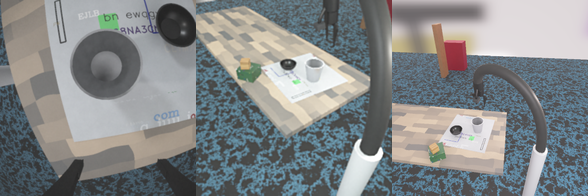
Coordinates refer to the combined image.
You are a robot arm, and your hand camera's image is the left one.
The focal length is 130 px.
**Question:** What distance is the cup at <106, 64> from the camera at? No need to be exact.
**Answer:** 244 millimeters

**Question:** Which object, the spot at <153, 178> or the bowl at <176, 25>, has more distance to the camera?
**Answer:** The spot at <153, 178>

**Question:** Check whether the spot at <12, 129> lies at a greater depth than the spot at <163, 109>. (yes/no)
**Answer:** Yes

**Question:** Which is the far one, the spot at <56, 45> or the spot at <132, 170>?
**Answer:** The spot at <132, 170>

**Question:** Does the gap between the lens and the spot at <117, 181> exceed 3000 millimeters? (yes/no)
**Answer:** No

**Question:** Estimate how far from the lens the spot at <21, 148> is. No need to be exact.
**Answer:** 1190 millimeters

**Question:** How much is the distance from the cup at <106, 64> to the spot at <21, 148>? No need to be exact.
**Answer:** 1380 millimeters

